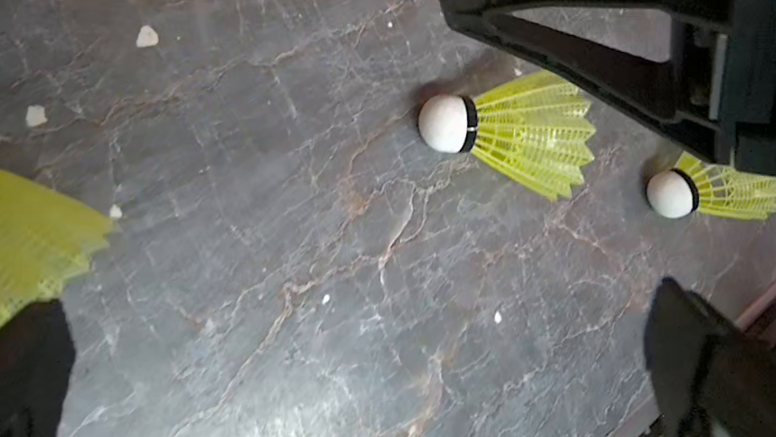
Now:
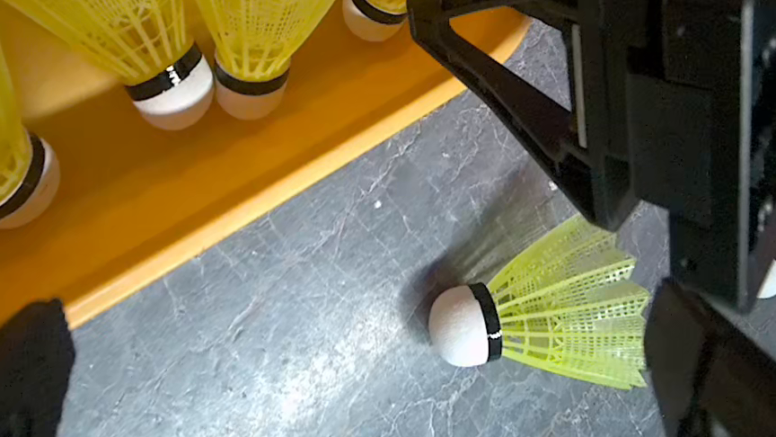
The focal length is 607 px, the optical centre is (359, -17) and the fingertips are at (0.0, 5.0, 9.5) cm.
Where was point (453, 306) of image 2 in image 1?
[441, 106]
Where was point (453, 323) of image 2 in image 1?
[439, 118]
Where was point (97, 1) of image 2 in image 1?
out of view
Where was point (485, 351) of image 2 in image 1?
[461, 141]
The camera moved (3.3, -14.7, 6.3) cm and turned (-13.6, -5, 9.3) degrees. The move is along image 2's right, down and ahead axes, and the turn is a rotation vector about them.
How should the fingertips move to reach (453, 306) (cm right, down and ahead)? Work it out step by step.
In image 1: (441, 106)
Lens distortion: small
Corrected for the turn = (441, 106) rotated by (13.6, 5, -9.3) degrees = (501, -58)
Shift in y = -58 - 306 = -364 px
Pixels from centre = -58 - (-17) = -41 px
Depth = (focal length * move down - pixels from centre * move ahead) / shift = (607 * (-14.7) - (-41) * 6.3) / (-364) = (-8922.9 - (-258.3)) / (-364) = -8664.6 / (-364) = 23.8 cm
Right of the camera ~ 3.7 cm
Down from the camera ~ 11.9 cm
From the fingertips = (right, down, depth) - fingertips = (3.7, 11.9, 23.8) - (0.0, 5.0, 9.5) = (3.7, 6.9, 14.3) cm
Between the fingers? no
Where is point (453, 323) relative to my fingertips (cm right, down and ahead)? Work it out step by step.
In image 1: (439, 118)
Lens distortion: small
Corrected for the turn = (439, 118) rotated by (13.6, 5, -9.3) degrees = (501, -46)
Shift in y = -46 - 323 = -369 px
Pixels from centre = -46 - (-17) = -29 px
Depth = (focal length * move down - pixels from centre * move ahead) / shift = (607 * (-14.7) - (-29) * 6.3) / (-369) = (-8922.9 - (-182.7)) / (-369) = -8740.2 / (-369) = 23.7 cm
Right of the camera ~ 3.7 cm
Down from the camera ~ 12.5 cm
From the fingertips = (right, down, depth) - fingertips = (3.7, 12.5, 23.7) - (0.0, 5.0, 9.5) = (3.7, 7.5, 14.2) cm
Between the fingers? no
